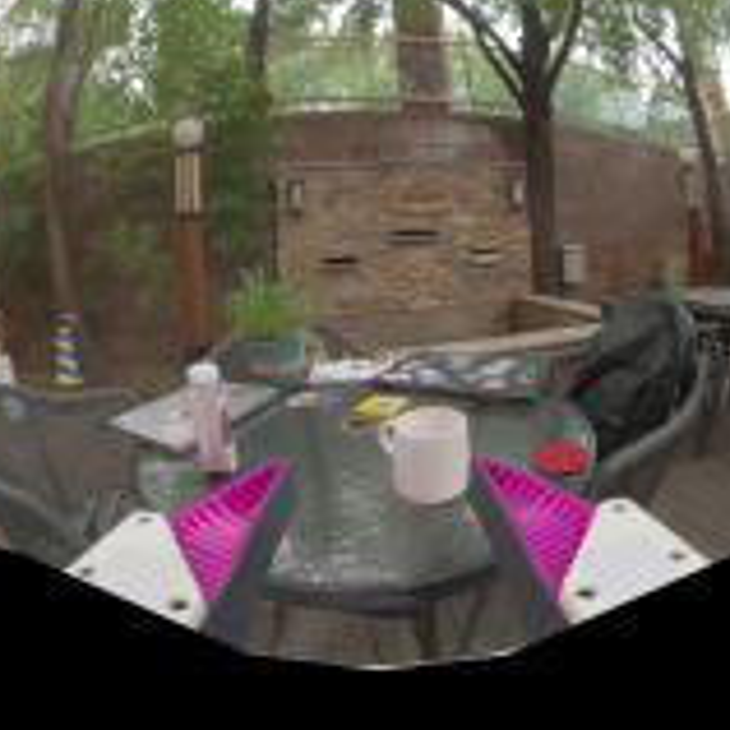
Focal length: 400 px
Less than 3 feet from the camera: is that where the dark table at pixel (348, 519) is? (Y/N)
Y
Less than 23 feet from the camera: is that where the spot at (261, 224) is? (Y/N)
Y
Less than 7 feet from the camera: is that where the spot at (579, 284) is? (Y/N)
N
